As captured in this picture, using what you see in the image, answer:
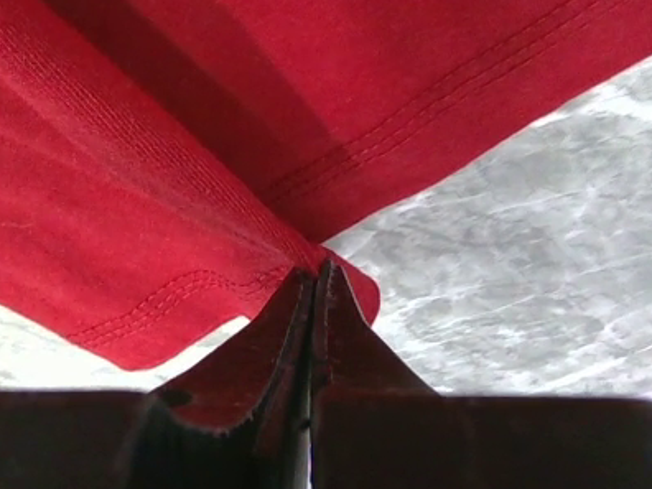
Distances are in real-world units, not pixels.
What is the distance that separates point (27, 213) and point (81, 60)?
55mm

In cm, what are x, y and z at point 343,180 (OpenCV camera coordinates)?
(0.4, -1.5, 15.3)

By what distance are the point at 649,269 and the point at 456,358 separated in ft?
0.238

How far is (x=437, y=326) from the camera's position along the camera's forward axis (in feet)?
0.710

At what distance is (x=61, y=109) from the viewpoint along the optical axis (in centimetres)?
12.3

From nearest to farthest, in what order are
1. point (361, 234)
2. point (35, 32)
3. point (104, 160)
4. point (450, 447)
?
point (450, 447) → point (35, 32) → point (104, 160) → point (361, 234)

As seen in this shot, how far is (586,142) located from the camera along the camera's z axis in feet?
0.498

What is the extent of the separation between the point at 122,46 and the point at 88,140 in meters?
0.020

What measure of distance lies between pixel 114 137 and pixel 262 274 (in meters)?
0.061

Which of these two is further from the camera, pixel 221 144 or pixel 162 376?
pixel 162 376

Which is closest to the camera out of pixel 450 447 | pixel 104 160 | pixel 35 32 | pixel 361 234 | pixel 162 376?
pixel 450 447

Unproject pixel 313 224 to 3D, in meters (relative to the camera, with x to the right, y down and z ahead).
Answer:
(-0.003, -0.005, 0.165)

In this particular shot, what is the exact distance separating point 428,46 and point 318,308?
57 mm

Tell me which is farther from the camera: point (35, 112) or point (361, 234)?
point (361, 234)

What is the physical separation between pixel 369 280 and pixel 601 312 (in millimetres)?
87

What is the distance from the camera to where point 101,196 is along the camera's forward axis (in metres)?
0.155

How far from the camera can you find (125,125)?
0.415ft

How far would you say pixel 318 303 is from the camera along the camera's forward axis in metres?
0.117

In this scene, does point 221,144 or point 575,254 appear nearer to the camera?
point 221,144

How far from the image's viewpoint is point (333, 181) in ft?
0.503

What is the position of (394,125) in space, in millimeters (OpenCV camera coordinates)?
(15, -26, 142)

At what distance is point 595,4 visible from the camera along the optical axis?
121mm

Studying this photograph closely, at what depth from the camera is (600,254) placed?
0.189m
